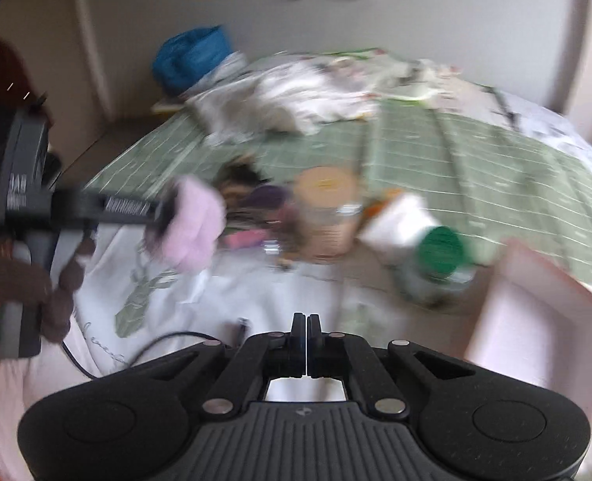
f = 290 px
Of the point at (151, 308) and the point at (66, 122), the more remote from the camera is the point at (66, 122).
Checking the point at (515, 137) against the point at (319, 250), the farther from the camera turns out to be the point at (515, 137).
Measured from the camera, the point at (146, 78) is one hundred fifty-eight centimetres away.
